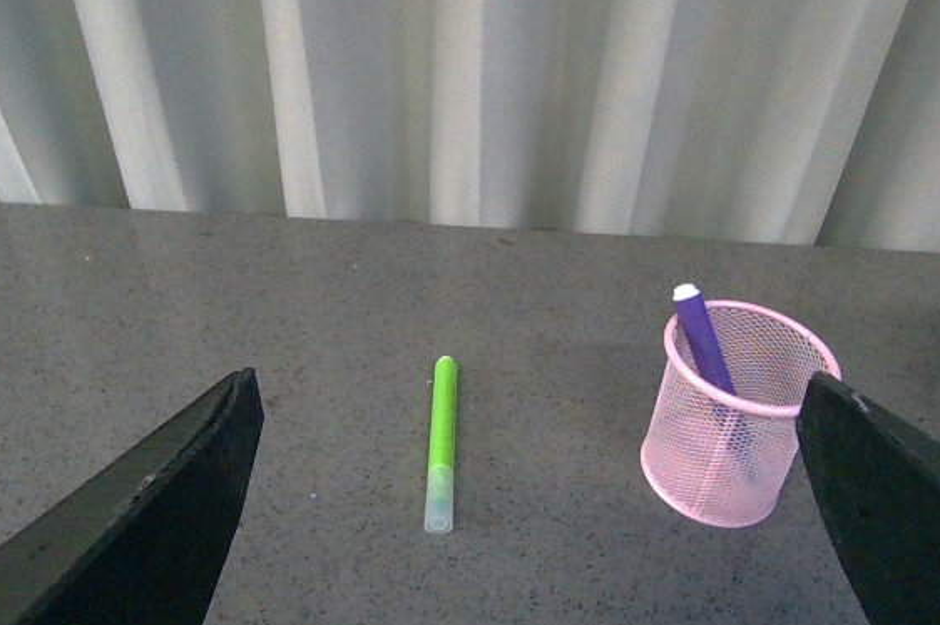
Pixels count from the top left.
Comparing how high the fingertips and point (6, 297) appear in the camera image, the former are lower.
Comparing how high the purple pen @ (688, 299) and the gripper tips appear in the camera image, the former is higher.
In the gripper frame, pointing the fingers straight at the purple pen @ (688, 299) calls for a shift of 0.12 metres to the right and 0.13 metres down.
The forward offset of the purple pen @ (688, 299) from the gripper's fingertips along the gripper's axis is 0.23 metres.
